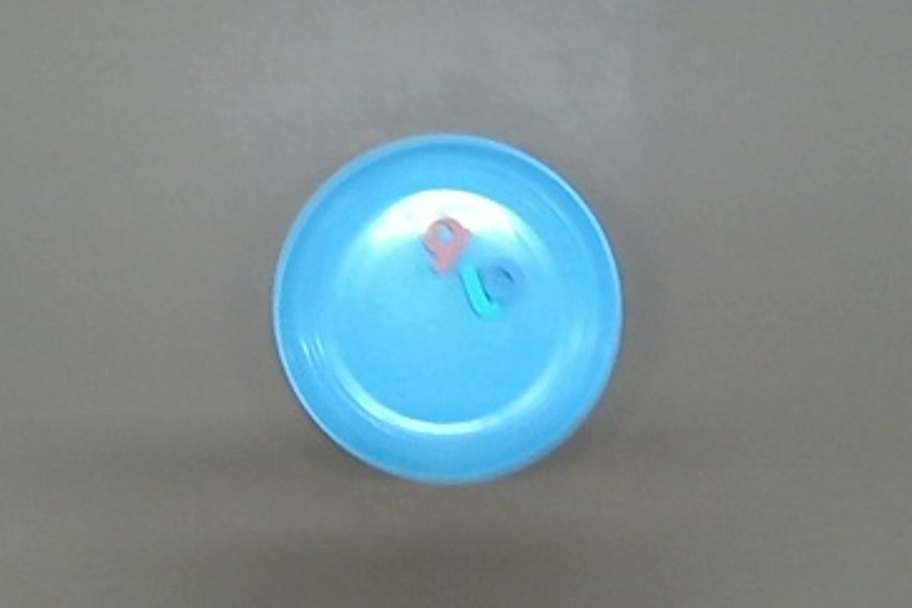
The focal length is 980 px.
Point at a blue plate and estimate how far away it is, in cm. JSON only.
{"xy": [390, 388], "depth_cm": 57.3}
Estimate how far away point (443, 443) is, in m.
0.571
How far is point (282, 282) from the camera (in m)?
0.554
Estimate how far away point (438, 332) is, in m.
0.571
